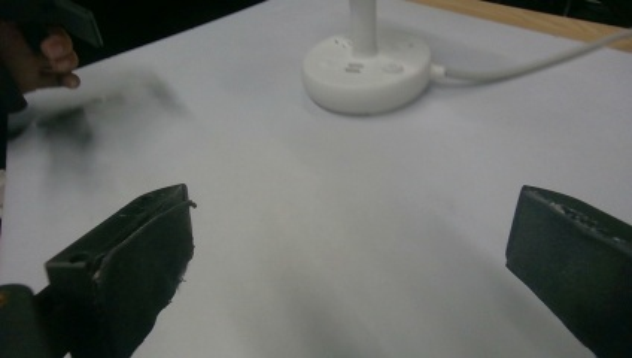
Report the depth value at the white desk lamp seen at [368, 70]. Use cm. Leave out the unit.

26.7

